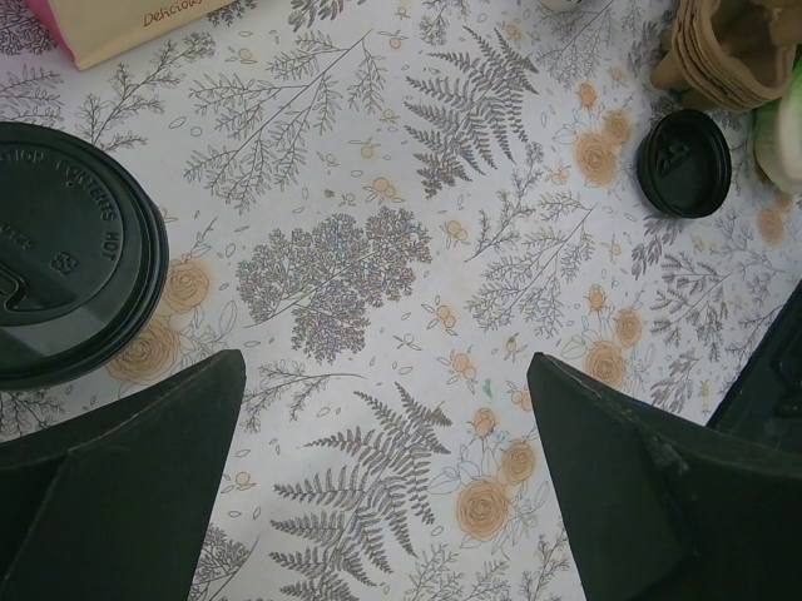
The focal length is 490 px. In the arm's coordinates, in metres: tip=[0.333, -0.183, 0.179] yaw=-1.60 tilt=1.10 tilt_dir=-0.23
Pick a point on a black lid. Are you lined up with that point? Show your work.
Black lid: pixel (84, 256)
Where the gripper would land, going straight down: (291, 378)
Gap right in the image ≈ -0.092 m
Gap up in the image ≈ 0.034 m
Image right, in the arm's axes = (cos(yaw), sin(yaw)) = (cos(-1.60), sin(-1.60)) = (-0.029, -1.000)
Image up, in the arm's axes = (-sin(yaw), cos(yaw)) = (1.000, -0.029)
Move = gap right × image right + gap up × image up = -0.092 × (-0.029, -1.000) + 0.034 × (1.000, -0.029) = (0.037, 0.091) m
New position = tip + move = (0.333, -0.183) + (0.037, 0.091) = (0.370, -0.092) m
Distance to move = √(0.037² + 0.091²) = 0.098 m
Lined up (within 0.02 m)? 0.098 ≥ 0.02, so no
